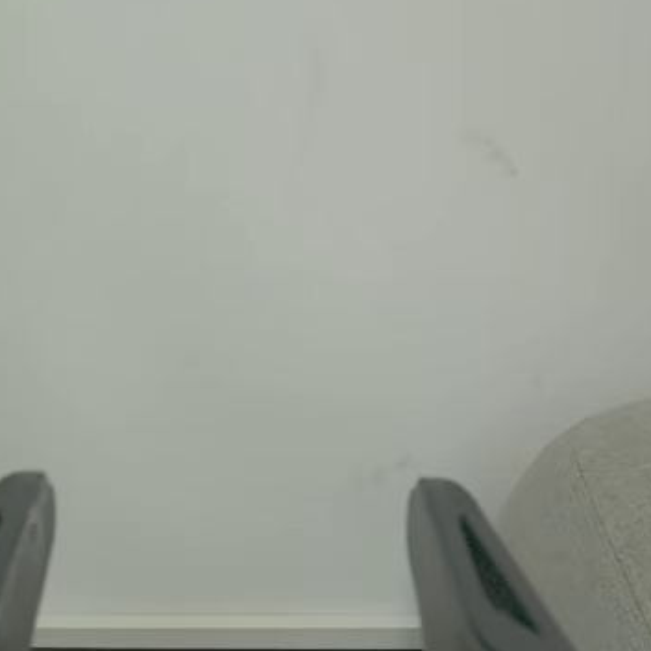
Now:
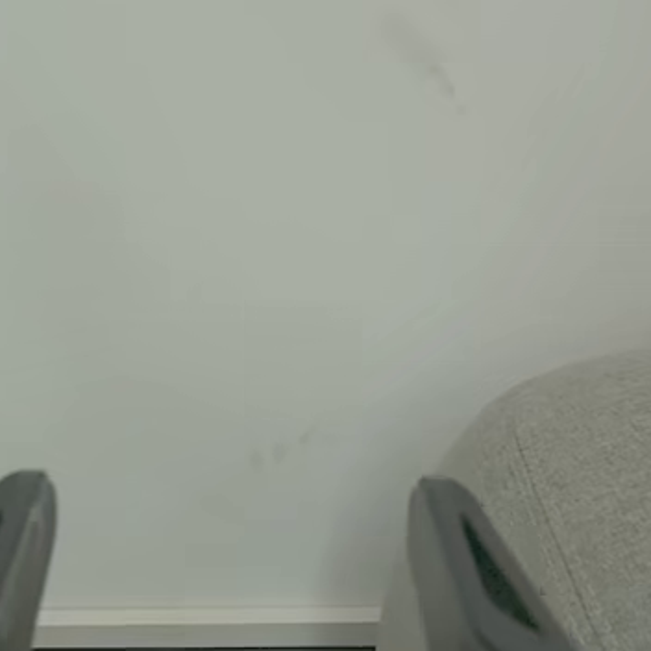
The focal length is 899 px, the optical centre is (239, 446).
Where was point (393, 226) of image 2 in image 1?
[473, 292]
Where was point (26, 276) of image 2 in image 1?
[171, 336]
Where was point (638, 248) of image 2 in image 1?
out of view
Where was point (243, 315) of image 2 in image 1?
[347, 366]
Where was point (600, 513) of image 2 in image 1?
[640, 518]
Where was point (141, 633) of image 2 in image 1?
[255, 636]
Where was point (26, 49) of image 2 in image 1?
[180, 160]
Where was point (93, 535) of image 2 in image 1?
[216, 551]
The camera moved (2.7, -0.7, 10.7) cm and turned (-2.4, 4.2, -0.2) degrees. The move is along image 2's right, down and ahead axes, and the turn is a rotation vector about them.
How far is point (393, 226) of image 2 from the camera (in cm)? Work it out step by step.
Same point in image 1: (473, 292)
Lens distortion: small
Without the rotation = (473, 292) rotated by (2.4, -4.2, 0.2) degrees = (406, 256)
Shift in y = 256 - 226 = 30 px
Pixels from centre = 256 - 446 = -190 px
Depth = (focal length × move down - pixels from centre × move ahead) / shift = (899 × (-0.7) - (-190) × 10.7) / 30 = (-629.3 - (-2033)) / 30 = 1403.7 / 30 = 46.8 cm
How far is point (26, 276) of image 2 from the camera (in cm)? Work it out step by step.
Same point in image 1: (171, 336)
Lens distortion: small
Without the rotation = (171, 336) rotated by (2.4, -4.2, 0.2) degrees = (104, 296)
Shift in x = 104 - 26 = 78 px
Pixels from centre = 104 - 239 = -135 px
Depth = (focal length × move right - pixels from centre × move ahead) / shift = (899 × 2.7 - (-135) × 10.7) / 78 = (2427.3 - (-1444.5)) / 78 = 3871.8 / 78 = 49.6 cm
